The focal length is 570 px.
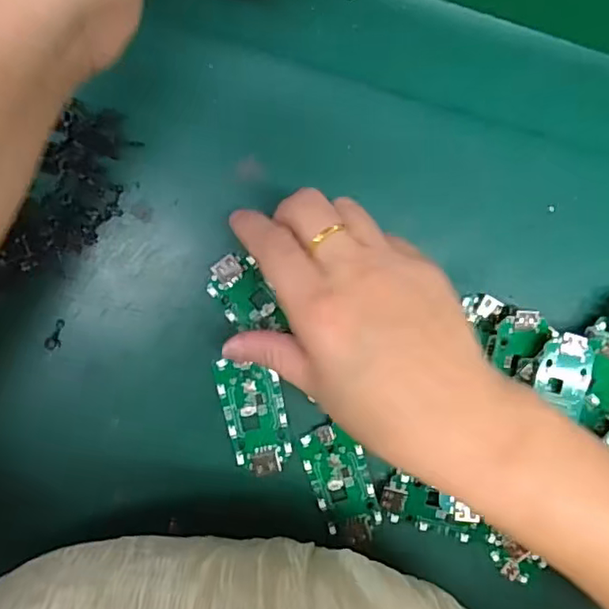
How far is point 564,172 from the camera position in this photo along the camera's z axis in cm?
30.0

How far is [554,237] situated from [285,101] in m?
0.158

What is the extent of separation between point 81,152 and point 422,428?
201mm

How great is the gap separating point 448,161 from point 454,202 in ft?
0.070

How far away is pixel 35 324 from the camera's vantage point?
10.85 inches

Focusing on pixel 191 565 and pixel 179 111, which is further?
pixel 179 111

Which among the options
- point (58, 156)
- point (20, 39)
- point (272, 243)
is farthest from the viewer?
point (58, 156)

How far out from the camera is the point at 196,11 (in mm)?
271

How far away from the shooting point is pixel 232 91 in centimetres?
27.8

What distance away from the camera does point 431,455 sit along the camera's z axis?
0.204 metres

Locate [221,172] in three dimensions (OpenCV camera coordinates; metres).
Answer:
(-0.042, -0.066, 0.283)

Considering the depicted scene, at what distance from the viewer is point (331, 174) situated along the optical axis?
0.947 feet

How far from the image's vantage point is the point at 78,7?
16.8 centimetres

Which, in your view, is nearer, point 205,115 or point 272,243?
point 272,243

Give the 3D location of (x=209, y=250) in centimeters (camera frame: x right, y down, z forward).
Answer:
(-4.8, -2.7, 28.6)

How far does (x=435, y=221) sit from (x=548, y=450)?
134 millimetres

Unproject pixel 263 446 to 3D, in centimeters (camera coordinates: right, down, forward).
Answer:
(-2.1, 7.3, 29.1)

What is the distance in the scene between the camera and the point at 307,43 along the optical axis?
0.280 m

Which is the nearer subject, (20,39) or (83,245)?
(20,39)

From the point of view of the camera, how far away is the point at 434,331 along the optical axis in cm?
21.4

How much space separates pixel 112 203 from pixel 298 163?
9.4 centimetres

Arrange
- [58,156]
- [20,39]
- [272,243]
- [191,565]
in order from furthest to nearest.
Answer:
1. [58,156]
2. [272,243]
3. [191,565]
4. [20,39]

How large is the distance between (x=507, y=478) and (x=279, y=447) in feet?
0.410
